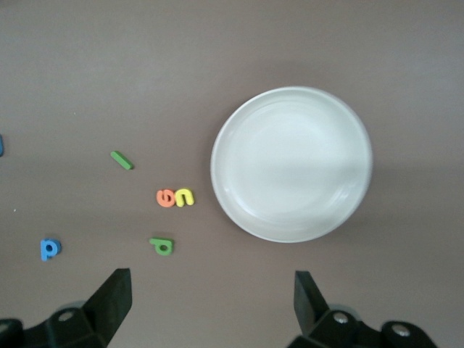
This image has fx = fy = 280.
Does the width of the beige plate exceed 9 centimetres?
Answer: yes
